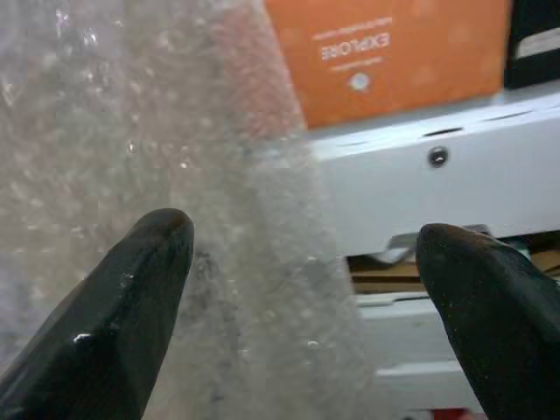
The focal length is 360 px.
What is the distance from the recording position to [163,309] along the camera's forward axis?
0.254ft

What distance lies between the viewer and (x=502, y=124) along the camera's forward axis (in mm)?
327

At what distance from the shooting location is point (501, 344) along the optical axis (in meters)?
0.07

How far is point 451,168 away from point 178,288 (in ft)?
1.08

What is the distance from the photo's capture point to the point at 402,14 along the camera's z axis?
29.1 cm

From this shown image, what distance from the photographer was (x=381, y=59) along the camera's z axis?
31.1 centimetres

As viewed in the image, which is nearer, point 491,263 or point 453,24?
point 491,263

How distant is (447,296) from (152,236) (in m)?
0.07

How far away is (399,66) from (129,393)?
12.79 inches

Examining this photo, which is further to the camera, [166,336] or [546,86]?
[546,86]

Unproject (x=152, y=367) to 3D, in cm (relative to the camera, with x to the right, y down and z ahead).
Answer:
(-2.7, 3.3, 7.3)

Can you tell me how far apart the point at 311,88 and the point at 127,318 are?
0.973 feet

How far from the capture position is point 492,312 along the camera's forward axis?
6.8 centimetres

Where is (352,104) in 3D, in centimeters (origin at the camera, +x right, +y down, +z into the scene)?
(6.6, -9.8, 33.2)

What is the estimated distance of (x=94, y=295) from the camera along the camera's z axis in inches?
2.39

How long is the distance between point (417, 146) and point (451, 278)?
0.921 ft

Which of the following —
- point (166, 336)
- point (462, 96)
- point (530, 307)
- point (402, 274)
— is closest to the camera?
point (530, 307)

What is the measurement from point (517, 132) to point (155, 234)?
0.36 m

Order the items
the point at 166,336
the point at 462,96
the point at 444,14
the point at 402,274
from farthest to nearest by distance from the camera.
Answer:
the point at 402,274 → the point at 462,96 → the point at 444,14 → the point at 166,336

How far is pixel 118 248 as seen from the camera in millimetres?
73

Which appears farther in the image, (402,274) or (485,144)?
(402,274)

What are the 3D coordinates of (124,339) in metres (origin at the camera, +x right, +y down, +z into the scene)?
(-0.027, 0.022, 0.060)

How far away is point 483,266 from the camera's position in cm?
7.2
